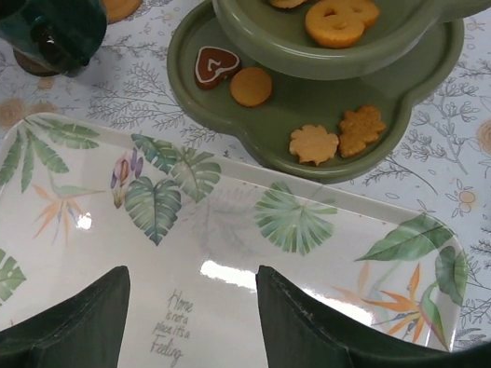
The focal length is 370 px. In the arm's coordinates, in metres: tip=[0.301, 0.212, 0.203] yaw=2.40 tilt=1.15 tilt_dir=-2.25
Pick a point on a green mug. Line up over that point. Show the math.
Green mug: at (60, 33)
Where the gripper would land: (225, 304)
Offset right in the image ≈ -0.124 m
Offset up in the image ≈ 0.214 m
Image right, in the arm's axes = (cos(yaw), sin(yaw)) = (cos(2.40), sin(2.40)) = (-0.737, 0.675)
Image up, in the arm's axes = (-sin(yaw), cos(yaw)) = (-0.675, -0.737)
Move = offset right · image right + offset up · image up = -0.124 · (-0.737, 0.675) + 0.214 · (-0.675, -0.737) = (-0.053, -0.241) m
Goal = tip + move = (0.301, 0.212) + (-0.053, -0.241) = (0.248, -0.029) m
Distance to move = √((-0.053)² + (-0.241)²) = 0.247 m
Lined up before moving (within 0.02 m)? 0.247 ≥ 0.02, so no
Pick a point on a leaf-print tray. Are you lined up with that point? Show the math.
Leaf-print tray: at (80, 199)
Where the gripper would land: (225, 304)
Offset right in the image ≈ -0.142 m
Offset up in the image ≈ 0.103 m
Image right, in the arm's axes = (cos(yaw), sin(yaw)) = (cos(2.40), sin(2.40)) = (-0.737, 0.675)
Image up, in the arm's axes = (-sin(yaw), cos(yaw)) = (-0.675, -0.737)
Move = offset right · image right + offset up · image up = -0.142 · (-0.737, 0.675) + 0.103 · (-0.675, -0.737) = (0.035, -0.172) m
Goal = tip + move = (0.301, 0.212) + (0.035, -0.172) = (0.336, 0.040) m
Distance to move = √(0.035² + (-0.172)²) = 0.176 m
Lined up (within 0.02 m)? 0.176 ≥ 0.02, so no
